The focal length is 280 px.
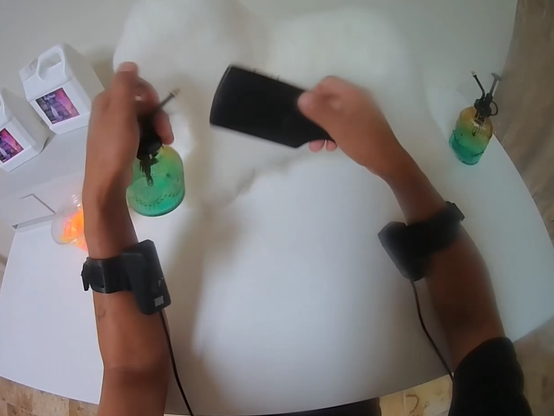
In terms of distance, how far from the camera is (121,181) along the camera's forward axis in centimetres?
22.2

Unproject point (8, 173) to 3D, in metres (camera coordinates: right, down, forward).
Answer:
(-0.569, -0.100, 0.379)

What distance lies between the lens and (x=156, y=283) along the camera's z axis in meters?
0.23

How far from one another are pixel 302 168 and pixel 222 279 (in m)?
0.22

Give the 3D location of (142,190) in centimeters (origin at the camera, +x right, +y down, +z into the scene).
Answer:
(-15.1, -2.3, 28.5)

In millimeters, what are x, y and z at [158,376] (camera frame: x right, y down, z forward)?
(-121, 181, 234)

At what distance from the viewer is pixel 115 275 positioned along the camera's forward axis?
0.22 m

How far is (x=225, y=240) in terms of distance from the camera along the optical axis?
1.293ft

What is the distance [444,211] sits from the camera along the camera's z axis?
268 millimetres

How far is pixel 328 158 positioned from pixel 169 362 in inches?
15.16

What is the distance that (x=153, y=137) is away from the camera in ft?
0.86

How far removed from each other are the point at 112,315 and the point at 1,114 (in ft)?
1.49

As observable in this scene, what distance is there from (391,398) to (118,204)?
3.680 feet

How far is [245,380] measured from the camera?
0.946 ft

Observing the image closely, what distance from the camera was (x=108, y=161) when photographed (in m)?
0.20

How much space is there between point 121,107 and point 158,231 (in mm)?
265

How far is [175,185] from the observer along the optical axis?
29.9 cm
